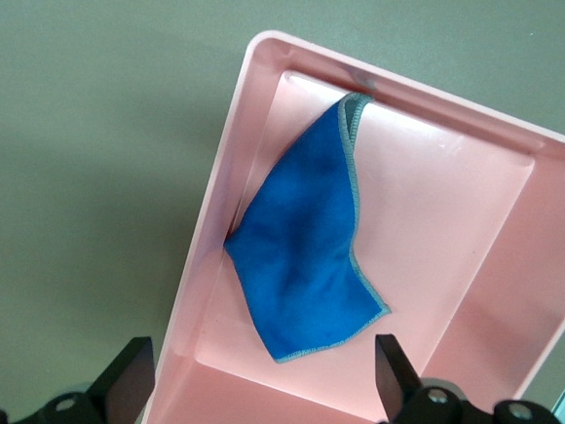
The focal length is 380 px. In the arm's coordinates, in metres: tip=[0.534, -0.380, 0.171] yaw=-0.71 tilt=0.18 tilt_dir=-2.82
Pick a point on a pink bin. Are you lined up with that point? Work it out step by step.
Pink bin: at (270, 163)
Going straight down, the gripper lands at: (293, 225)
Gap right in the picture ≈ -0.020 m
Gap up in the picture ≈ 0.048 m
Picture right, in the arm's axes = (cos(yaw), sin(yaw)) = (cos(-0.71), sin(-0.71)) = (0.758, -0.652)
Picture up, in the arm's axes = (-sin(yaw), cos(yaw)) = (0.652, 0.758)
Move = gap right * picture right + gap up * picture up = -0.020 * (0.758, -0.652) + 0.048 * (0.652, 0.758) = (0.016, 0.049) m
New position = tip + move = (0.534, -0.380) + (0.016, 0.049) = (0.550, -0.331) m
Distance to move = sqrt(0.016^2 + 0.049^2) = 0.052 m
Lined up (within 0.02 m)? 0.052 >= 0.02, so no
